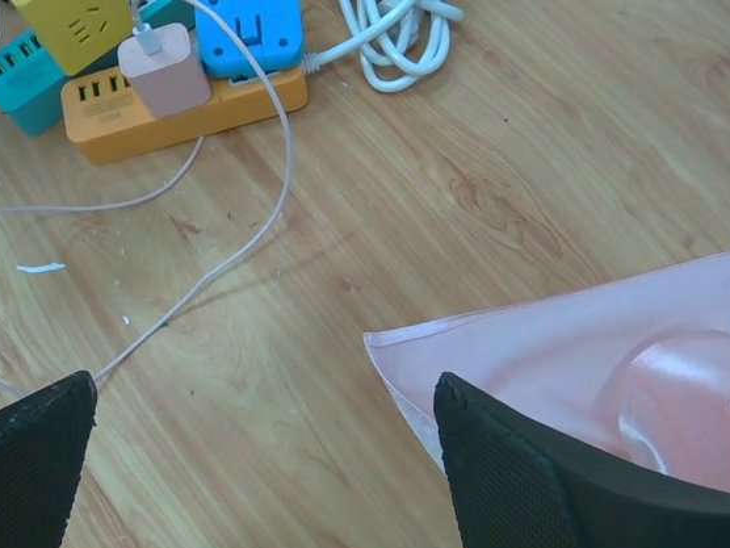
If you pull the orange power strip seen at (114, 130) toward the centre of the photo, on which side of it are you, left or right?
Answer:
right
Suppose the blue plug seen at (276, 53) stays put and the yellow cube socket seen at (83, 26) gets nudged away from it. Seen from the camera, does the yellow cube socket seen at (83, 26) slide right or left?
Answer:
left
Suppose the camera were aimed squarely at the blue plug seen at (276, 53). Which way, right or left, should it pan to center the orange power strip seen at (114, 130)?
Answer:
left
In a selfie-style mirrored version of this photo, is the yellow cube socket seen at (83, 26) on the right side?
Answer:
yes
